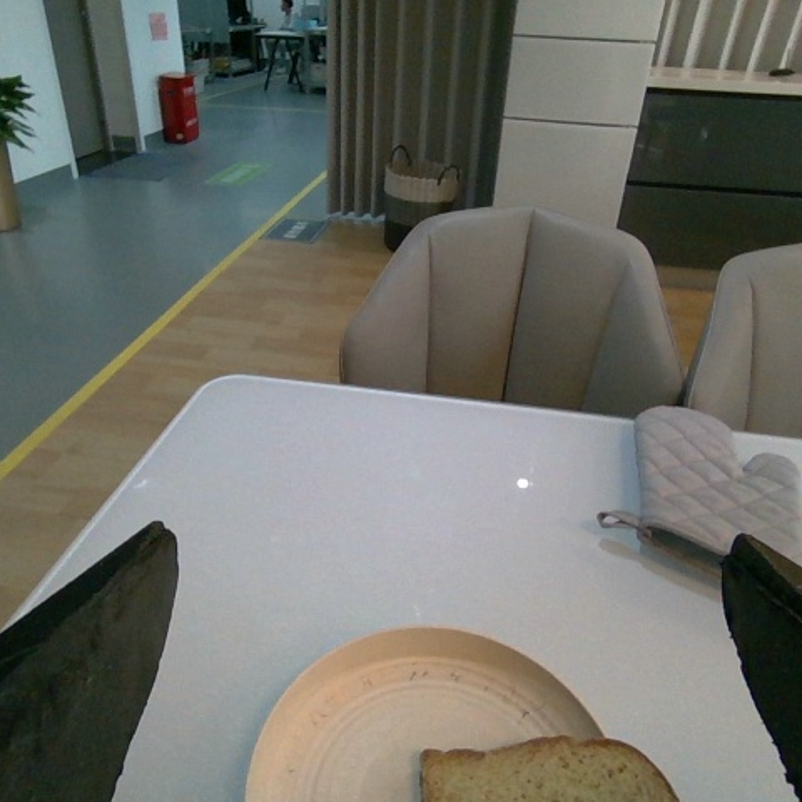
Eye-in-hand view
[INFO] the bread at x=543, y=769 side-to-side offset relative to the gripper: Right by 8.3 centimeters
[INFO] claw alignment to the plate at x=395, y=694: Left by 0.1 centimeters; down by 32.9 centimeters
[INFO] fingertips to the plate at x=395, y=694 along approach axis: 22.1 centimeters
[INFO] Up/down to aim the fingers at the bread at x=543, y=769 (camera frame): Down
[INFO] the bread at x=543, y=769 forward distance from tips along the approach axis: 15.0 centimeters
